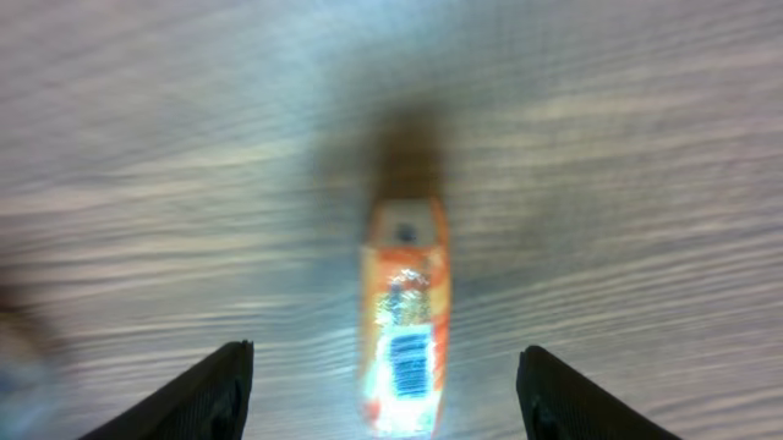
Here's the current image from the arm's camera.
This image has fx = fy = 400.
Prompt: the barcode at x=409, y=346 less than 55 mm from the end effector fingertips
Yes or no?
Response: yes

